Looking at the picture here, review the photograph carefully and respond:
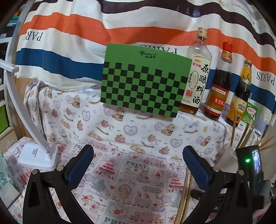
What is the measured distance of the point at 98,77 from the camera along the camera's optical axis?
29.0cm

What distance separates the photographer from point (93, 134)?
0.294m

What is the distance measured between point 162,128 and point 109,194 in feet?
0.662

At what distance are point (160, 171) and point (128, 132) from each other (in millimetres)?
139

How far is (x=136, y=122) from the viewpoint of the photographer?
263mm

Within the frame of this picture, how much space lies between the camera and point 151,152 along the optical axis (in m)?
0.301

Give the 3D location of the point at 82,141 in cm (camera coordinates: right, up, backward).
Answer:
(-17.4, -8.3, -29.7)

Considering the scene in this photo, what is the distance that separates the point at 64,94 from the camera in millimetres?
259

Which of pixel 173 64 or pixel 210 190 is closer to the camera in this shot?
pixel 210 190

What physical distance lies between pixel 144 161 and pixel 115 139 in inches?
4.09

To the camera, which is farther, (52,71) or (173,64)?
(52,71)

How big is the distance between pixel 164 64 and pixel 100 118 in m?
0.202

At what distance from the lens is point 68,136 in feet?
1.047

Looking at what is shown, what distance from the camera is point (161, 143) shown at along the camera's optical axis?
28.3 cm

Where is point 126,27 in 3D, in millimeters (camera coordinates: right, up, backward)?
(-30, 233, -207)

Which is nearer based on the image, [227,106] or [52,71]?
[52,71]

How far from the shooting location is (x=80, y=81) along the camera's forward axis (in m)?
0.284

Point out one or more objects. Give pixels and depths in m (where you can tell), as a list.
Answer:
- green checkered box (145, 86): 0.203 m
- green carton (248, 113)
- cup (227, 160)
